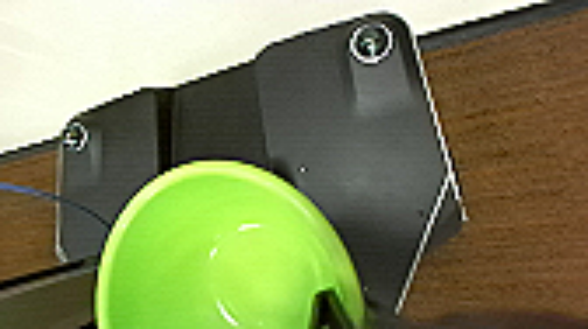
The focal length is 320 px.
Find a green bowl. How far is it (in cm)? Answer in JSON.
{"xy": [229, 250], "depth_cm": 17.6}
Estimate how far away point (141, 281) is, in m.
0.161
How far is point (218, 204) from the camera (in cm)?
17.5
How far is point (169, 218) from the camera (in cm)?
16.9
